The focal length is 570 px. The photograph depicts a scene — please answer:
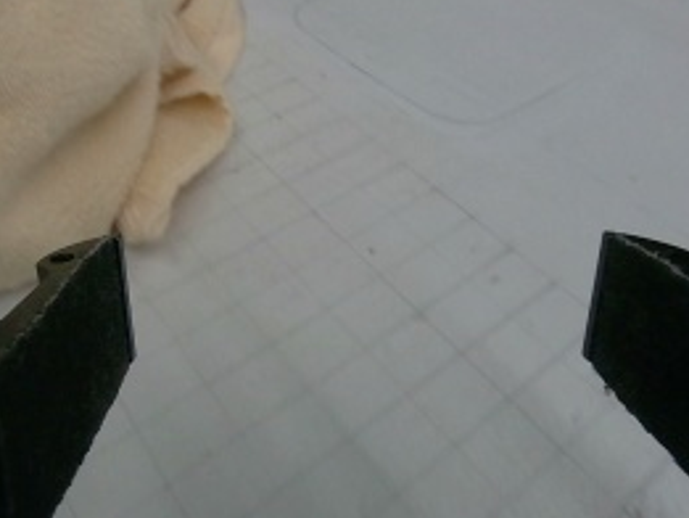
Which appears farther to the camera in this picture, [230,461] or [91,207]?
[91,207]

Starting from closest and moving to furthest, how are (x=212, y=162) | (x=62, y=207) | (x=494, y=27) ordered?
(x=62, y=207), (x=212, y=162), (x=494, y=27)

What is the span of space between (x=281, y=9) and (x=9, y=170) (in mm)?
202

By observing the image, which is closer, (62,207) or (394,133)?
(62,207)

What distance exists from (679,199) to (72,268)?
237 millimetres

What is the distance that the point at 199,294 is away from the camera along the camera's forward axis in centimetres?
19.2

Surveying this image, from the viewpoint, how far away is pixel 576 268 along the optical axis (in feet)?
0.70

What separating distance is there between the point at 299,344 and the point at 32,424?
11.8 cm

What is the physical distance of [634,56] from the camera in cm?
31.0

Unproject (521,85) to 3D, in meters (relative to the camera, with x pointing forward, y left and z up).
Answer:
(0.286, -0.086, 0.085)

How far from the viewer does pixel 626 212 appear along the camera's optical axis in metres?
0.23

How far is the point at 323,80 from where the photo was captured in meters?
0.28

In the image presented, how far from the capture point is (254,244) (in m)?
0.21

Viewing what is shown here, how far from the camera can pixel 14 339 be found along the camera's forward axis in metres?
0.07

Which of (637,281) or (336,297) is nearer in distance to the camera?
(637,281)

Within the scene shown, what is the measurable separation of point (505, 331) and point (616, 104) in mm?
152

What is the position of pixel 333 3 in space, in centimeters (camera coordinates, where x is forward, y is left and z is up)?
(32.3, 0.7, 14.6)

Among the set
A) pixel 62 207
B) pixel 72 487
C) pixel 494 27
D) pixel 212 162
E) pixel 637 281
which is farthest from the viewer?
pixel 494 27

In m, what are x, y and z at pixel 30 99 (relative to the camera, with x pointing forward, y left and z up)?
(0.163, 0.095, 0.048)

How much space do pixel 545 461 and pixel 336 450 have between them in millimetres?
59

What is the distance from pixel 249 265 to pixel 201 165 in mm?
48

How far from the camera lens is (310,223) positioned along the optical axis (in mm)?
218

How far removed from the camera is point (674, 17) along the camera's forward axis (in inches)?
13.42
